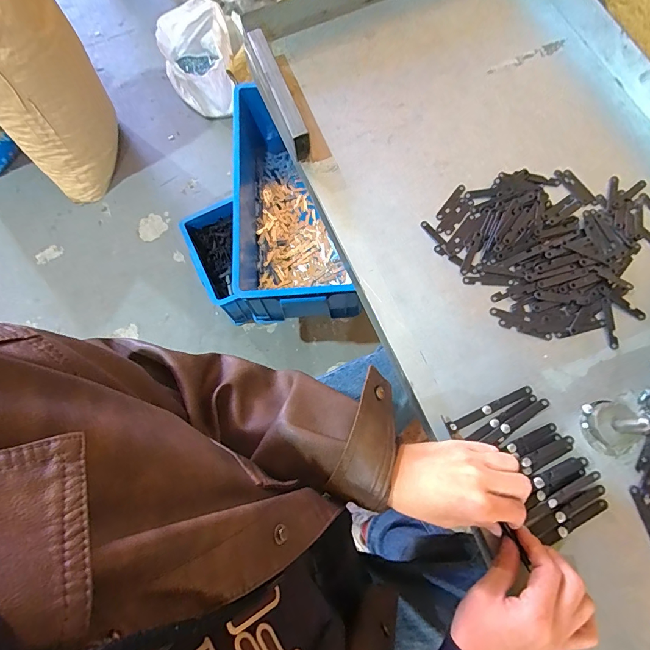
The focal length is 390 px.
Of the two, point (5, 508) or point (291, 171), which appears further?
point (291, 171)

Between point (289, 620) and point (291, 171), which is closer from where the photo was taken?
point (289, 620)

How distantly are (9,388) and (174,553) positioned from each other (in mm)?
104

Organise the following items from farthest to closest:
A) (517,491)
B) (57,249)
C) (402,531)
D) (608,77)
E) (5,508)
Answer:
(57,249) > (402,531) > (608,77) > (517,491) > (5,508)

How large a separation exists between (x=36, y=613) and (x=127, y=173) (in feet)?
5.681

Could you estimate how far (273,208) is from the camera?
44.72 inches

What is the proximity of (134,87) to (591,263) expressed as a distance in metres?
1.849

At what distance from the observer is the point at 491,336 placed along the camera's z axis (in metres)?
0.392

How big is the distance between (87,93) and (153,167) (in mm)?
345

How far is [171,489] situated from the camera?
0.207 m

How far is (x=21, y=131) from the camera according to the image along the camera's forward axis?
1.184 m

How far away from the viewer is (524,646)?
269 mm

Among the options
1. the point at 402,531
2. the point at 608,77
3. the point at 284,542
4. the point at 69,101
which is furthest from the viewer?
the point at 69,101

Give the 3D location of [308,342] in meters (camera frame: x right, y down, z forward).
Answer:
(-0.054, 0.058, 1.264)

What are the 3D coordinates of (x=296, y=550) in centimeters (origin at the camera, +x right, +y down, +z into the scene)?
(-1.7, 13.4, 23.3)

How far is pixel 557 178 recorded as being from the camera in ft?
1.446

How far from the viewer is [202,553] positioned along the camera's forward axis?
190 mm

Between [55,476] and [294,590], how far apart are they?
0.548 ft

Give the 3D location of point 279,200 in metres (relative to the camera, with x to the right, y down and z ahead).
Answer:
(-0.133, -0.364, 1.143)

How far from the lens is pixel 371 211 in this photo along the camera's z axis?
439 mm

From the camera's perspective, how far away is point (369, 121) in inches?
18.74

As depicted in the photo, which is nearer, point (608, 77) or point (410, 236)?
point (410, 236)

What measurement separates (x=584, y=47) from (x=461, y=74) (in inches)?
6.49
